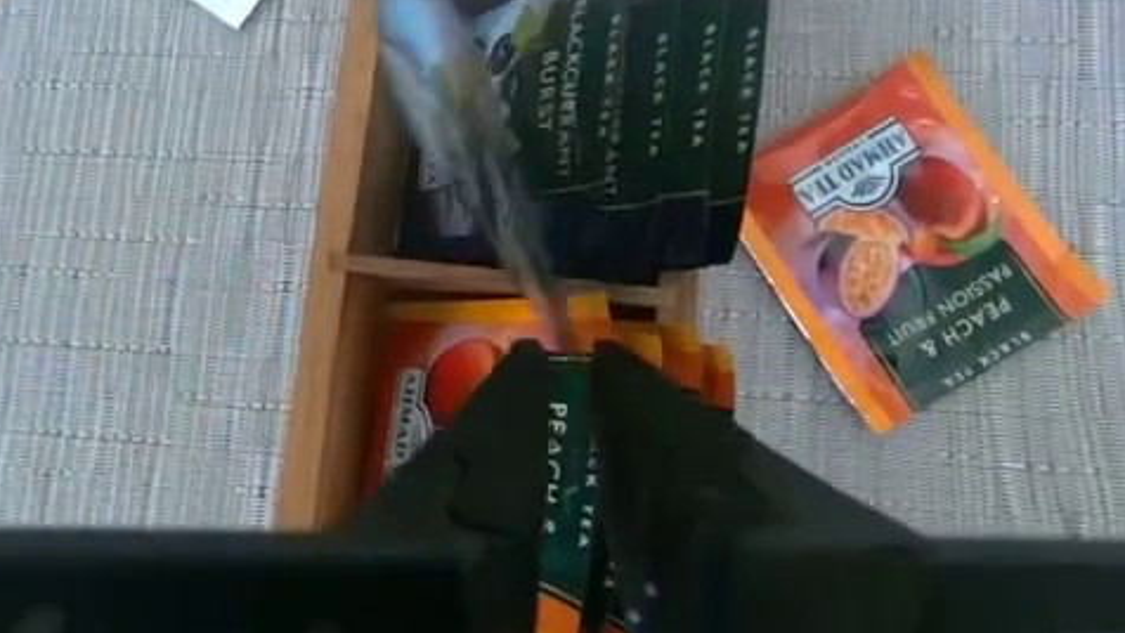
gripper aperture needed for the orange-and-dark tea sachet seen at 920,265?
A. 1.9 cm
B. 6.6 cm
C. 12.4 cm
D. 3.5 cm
B

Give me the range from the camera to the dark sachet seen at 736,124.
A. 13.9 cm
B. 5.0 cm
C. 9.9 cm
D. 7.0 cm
A

